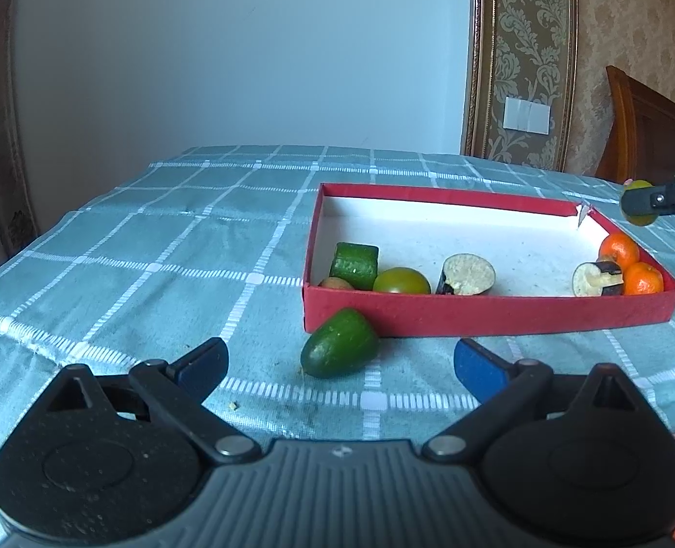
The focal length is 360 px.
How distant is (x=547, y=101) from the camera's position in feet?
2.722

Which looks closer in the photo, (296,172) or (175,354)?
(175,354)

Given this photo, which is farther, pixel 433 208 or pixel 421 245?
pixel 433 208

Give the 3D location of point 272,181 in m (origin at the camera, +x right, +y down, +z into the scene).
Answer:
(-0.089, -0.125, 0.475)

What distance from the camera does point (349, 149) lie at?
25.93 inches

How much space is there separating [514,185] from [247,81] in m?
0.640

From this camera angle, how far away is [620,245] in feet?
0.831

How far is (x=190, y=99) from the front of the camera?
0.752m

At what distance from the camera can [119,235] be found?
320 mm

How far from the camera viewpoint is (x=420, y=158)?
2.049 feet

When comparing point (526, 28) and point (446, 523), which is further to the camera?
point (526, 28)

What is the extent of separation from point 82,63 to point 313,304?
36.85 inches

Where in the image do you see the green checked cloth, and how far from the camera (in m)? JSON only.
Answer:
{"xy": [158, 238], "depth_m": 0.316}

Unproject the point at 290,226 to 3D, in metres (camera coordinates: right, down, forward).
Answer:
(-0.045, -0.046, 0.346)

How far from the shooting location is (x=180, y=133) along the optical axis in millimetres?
788

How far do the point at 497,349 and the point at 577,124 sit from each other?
45.43 inches

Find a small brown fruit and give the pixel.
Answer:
(335, 282)

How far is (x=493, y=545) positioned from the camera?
3.7 centimetres

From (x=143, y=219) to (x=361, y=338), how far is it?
0.296 meters
